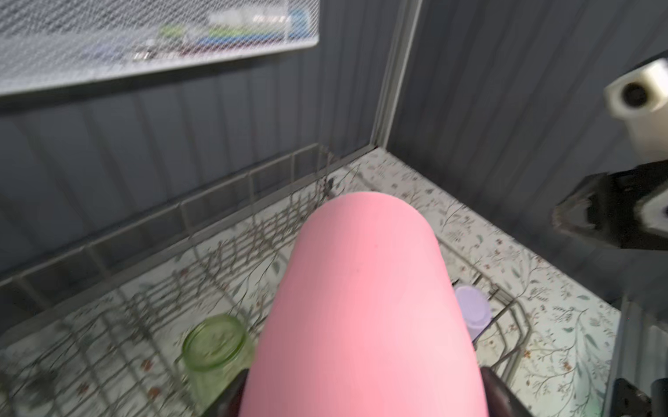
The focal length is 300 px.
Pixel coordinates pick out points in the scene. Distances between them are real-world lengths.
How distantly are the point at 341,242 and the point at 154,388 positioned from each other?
18.36 inches

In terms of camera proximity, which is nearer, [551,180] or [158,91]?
[158,91]

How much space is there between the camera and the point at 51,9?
25.6 centimetres

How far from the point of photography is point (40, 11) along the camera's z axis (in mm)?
253

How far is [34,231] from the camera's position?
43.8 centimetres

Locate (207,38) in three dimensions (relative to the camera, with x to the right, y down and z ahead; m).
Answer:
(-0.132, -0.170, 0.336)

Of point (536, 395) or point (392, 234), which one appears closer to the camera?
point (536, 395)

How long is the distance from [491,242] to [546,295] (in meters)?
0.153

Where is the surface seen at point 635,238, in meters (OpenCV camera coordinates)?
(0.262, 0.024, 0.229)

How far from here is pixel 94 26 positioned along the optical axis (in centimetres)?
27.6

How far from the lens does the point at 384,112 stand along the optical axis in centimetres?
87.1

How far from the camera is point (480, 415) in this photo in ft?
0.210

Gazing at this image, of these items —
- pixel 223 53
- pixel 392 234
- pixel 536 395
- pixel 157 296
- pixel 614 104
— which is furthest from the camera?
pixel 157 296

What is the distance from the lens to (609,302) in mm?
625

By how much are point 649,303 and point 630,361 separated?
0.161 meters

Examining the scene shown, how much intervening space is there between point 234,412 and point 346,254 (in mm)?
50

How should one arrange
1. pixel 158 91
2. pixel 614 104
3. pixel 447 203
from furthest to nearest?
pixel 447 203, pixel 158 91, pixel 614 104

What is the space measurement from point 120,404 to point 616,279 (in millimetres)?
941

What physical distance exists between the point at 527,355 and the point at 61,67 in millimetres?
714

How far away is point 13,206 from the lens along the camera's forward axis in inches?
16.09

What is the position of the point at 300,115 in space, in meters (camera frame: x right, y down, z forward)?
(-0.069, -0.190, 0.665)

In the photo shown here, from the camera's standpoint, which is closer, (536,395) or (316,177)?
(536,395)

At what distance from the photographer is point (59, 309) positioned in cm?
49.6
